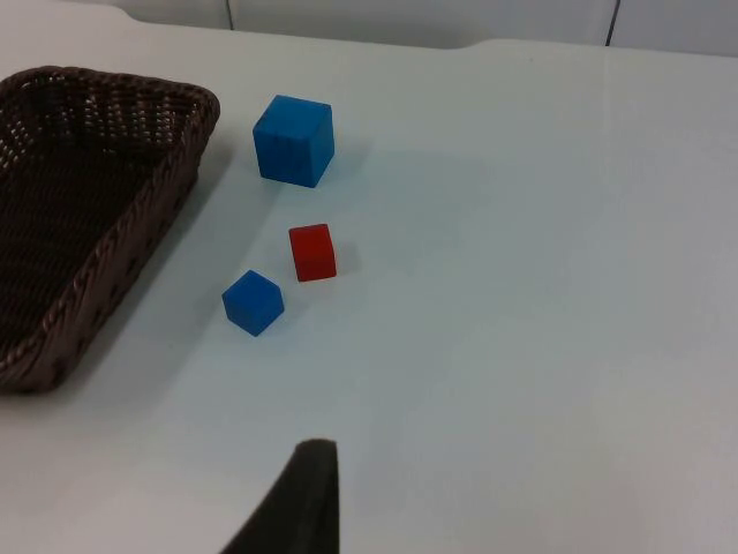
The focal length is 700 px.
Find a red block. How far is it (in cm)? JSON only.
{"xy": [311, 251], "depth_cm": 50.5}
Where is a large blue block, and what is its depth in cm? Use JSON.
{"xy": [295, 141], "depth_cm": 55.9}
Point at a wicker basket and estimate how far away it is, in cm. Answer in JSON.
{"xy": [80, 209], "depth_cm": 57.6}
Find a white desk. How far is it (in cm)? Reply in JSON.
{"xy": [555, 232], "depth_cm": 54.7}
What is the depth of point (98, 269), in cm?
46.1
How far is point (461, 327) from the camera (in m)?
0.49
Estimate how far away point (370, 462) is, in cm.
42.5
